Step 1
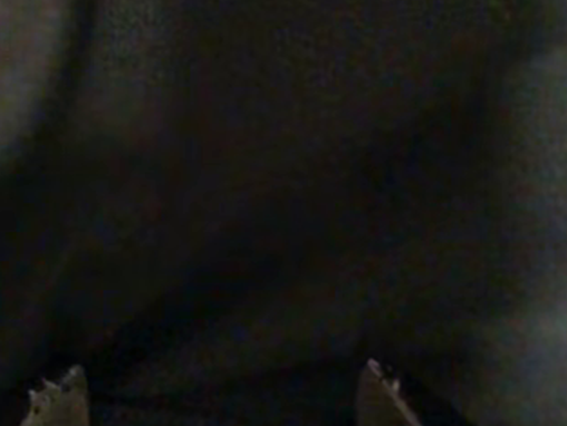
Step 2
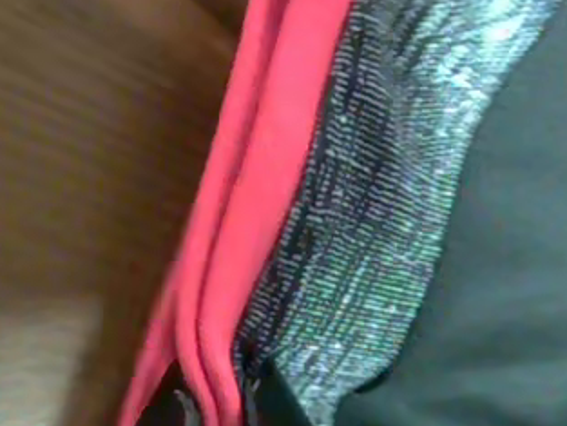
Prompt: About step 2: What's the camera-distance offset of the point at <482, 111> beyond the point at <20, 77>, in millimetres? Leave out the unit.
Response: 53

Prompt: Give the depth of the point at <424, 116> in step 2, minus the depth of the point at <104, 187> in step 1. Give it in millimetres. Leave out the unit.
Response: 37

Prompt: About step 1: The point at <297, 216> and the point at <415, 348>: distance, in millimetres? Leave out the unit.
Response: 31

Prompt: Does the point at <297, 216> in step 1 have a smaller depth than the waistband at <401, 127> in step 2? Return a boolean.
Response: true

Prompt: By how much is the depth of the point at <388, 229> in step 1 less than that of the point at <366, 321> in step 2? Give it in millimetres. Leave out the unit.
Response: 24

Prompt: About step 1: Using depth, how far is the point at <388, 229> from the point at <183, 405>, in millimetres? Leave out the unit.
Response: 45

